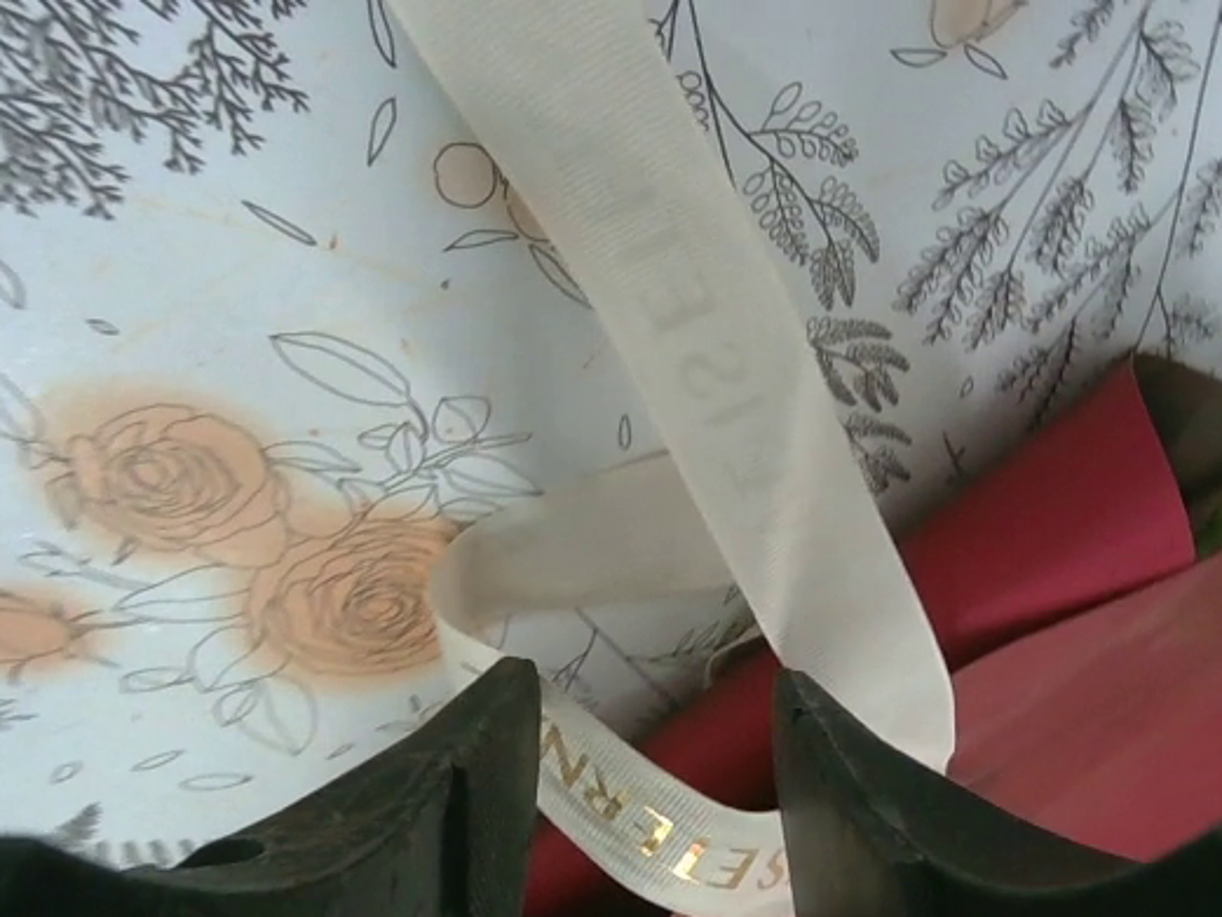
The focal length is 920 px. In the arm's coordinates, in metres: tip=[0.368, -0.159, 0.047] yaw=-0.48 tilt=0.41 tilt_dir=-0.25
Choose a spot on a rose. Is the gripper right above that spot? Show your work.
Rose: pixel (172, 479)
Going straight down, the gripper lands at: (588, 558)
Error right in the picture ≈ -0.061 m
Error up in the picture ≈ 0.035 m
Picture right, in the arm's axes = (cos(yaw), sin(yaw)) = (cos(-0.48), sin(-0.48)) = (0.887, -0.462)
Picture up, in the arm's axes = (-sin(yaw), cos(yaw)) = (0.462, 0.887)
Move = error right × picture right + error up × picture up = -0.061 × (0.887, -0.462) + 0.035 × (0.462, 0.887) = (-0.038, 0.059) m
Target = tip + move = (0.368, -0.159) + (-0.038, 0.059) = (0.330, -0.100) m
Length of the move = √((-0.038)² + 0.059²) = 0.070 m
Lined up (within 0.02 m)? 0.070 ≥ 0.02, so no
